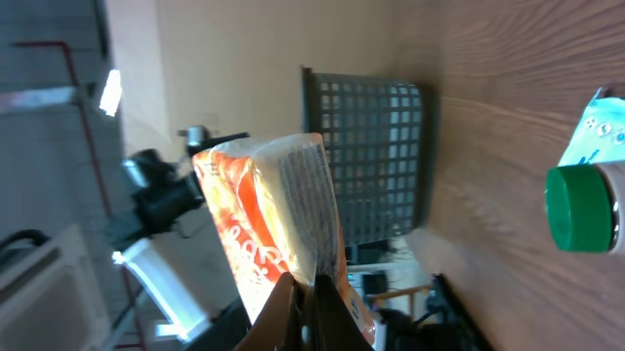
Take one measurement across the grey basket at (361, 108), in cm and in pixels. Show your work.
Actual size ~ 37.0 cm
Opposite edges: (362, 77), (362, 243)
Apparent size = 243 - 77 = 166 px
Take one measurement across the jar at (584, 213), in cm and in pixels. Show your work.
Actual size ~ 6.1 cm
Opposite edges: (584, 165), (584, 251)
Apparent size = 251 - 165 = 86 px
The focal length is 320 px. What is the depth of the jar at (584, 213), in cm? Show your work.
Depth = focal length * actual size / apparent size = 320 * 6.1 / 86 = 22.7 cm
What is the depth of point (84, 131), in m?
2.727
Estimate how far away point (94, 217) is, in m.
2.929
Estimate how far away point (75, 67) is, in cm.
259.4
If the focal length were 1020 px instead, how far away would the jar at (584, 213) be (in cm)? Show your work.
Depth = focal length * actual size / apparent size = 1020 * 6.1 / 86 = 72.3 cm
